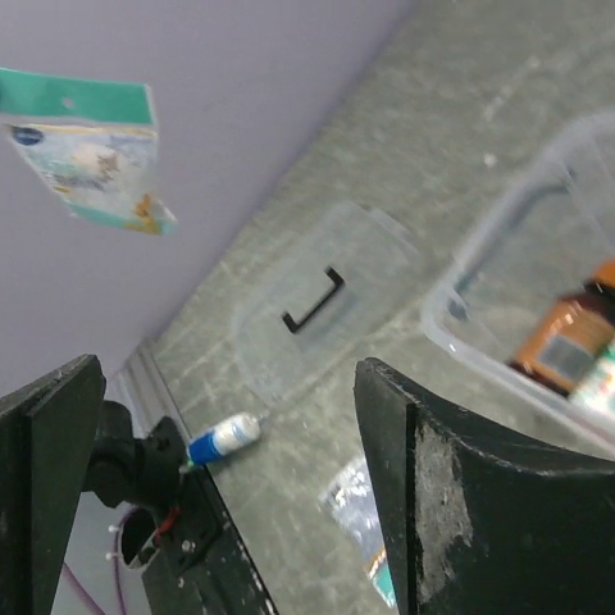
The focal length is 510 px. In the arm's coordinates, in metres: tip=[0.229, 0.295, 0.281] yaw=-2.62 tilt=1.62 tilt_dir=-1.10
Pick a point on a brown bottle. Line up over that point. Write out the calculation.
Brown bottle: at (575, 332)
Going straight down, the gripper lands at: (561, 564)
Offset right in the image ≈ 0.069 m
Offset up in the image ≈ 0.109 m
Image right, in the arm's axes = (cos(yaw), sin(yaw)) = (cos(-2.62), sin(-2.62)) = (-0.867, -0.498)
Image up, in the arm's axes = (-sin(yaw), cos(yaw)) = (0.498, -0.867)
Move = offset right · image right + offset up · image up = 0.069 · (-0.867, -0.498) + 0.109 · (0.498, -0.867) = (-0.006, -0.129) m
New position = tip + move = (0.229, 0.295) + (-0.006, -0.129) = (0.223, 0.166) m
Distance to move = √((-0.006)² + (-0.129)²) = 0.129 m
Already lined up (within 0.02 m)? 0.129 ≥ 0.02, so no
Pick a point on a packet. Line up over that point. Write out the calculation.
Packet: at (86, 133)
Going straight down, the gripper lands at: (561, 564)
Offset right in the image ≈ -0.040 m
Offset up in the image ≈ 0.113 m
Image right, in the arm's axes = (cos(yaw), sin(yaw)) = (cos(-2.62), sin(-2.62)) = (-0.867, -0.498)
Image up, in the arm's axes = (-sin(yaw), cos(yaw)) = (0.498, -0.867)
Move = offset right · image right + offset up · image up = -0.040 · (-0.867, -0.498) + 0.113 · (0.498, -0.867) = (0.091, -0.078) m
New position = tip + move = (0.229, 0.295) + (0.091, -0.078) = (0.320, 0.217) m
Distance to move = √(0.091² + (-0.078)²) = 0.120 m
Already lined up (within 0.02 m)? 0.120 ≥ 0.02, so no
